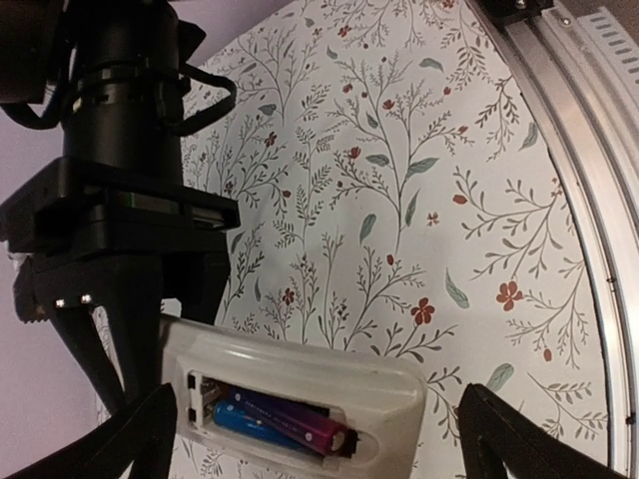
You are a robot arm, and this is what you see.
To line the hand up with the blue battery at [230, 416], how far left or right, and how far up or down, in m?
0.030m to the left and 0.013m down in the gripper's frame.

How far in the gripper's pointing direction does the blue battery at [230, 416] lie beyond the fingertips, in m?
Estimated 0.005m.

